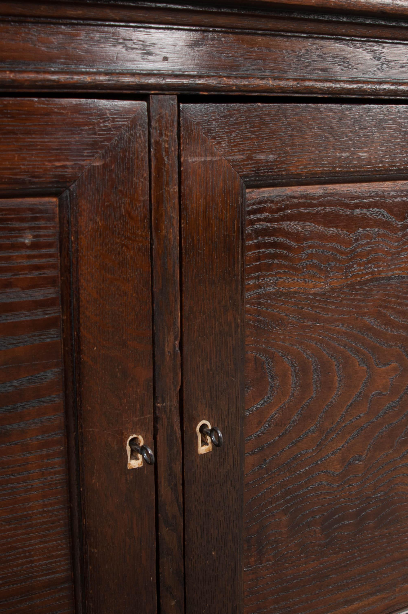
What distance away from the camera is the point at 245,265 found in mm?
580

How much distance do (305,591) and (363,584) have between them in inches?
3.2

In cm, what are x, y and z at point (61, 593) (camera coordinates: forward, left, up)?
(55, 13, -25)

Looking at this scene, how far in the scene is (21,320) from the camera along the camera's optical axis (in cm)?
50

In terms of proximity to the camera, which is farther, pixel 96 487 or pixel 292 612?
pixel 292 612

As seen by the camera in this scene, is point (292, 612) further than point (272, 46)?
Yes

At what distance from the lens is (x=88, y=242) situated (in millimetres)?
513

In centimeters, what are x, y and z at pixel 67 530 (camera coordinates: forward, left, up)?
(55, 12, -20)

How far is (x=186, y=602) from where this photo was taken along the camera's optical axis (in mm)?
598

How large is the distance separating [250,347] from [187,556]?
0.21 metres

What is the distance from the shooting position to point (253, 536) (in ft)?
2.05

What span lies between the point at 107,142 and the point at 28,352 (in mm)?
182

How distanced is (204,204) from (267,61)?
14 centimetres

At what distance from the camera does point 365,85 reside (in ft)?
1.95

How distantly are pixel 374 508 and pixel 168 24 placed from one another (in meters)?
0.54

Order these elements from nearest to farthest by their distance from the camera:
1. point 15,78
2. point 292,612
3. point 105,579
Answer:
point 15,78 → point 105,579 → point 292,612

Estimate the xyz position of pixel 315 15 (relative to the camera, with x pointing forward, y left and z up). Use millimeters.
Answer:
(551, -98, 257)

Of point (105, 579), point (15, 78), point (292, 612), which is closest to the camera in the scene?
point (15, 78)

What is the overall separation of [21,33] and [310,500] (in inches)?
20.0

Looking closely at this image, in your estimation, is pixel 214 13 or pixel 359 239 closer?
pixel 214 13

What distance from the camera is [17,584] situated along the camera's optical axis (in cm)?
53

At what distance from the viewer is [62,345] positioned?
0.52 meters

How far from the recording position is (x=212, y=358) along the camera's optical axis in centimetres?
58
